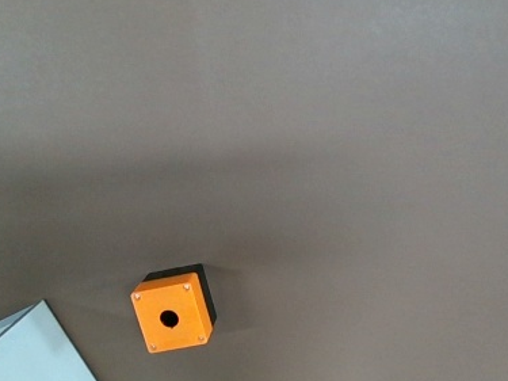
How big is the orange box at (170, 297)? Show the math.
True size: about 9.6 cm
Opposite edges: (164, 270), (183, 347)
Size in the image = sqrt((183 - 164)^2 + (347 - 270)^2) = 79 px
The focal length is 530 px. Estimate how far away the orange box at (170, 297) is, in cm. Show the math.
Depth = focal length * true size / size in the image = 530 * 9.6 / 79 = 64.4 cm
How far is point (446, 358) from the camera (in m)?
0.67
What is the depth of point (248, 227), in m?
0.63
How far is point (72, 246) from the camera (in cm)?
64.2
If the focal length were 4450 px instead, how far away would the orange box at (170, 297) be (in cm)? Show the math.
Depth = focal length * true size / size in the image = 4450 * 9.6 / 79 = 540.8 cm
